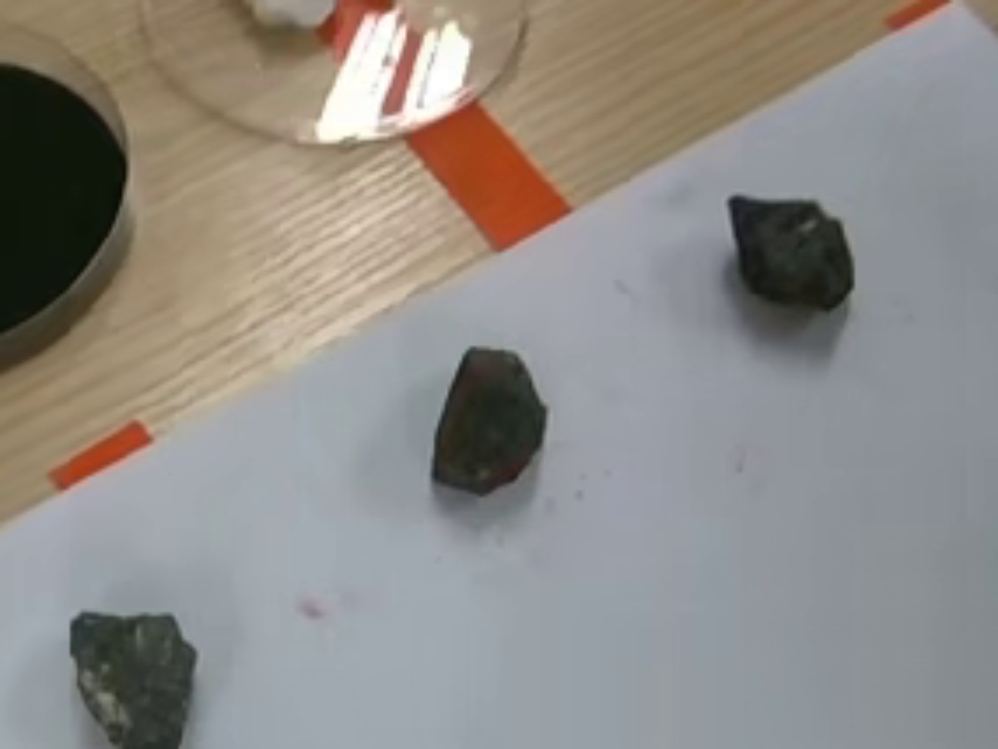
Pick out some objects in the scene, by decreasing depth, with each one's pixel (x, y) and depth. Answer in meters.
1. dark gray rock: [793, 253], 0.271 m
2. dark gray rock: [491, 421], 0.255 m

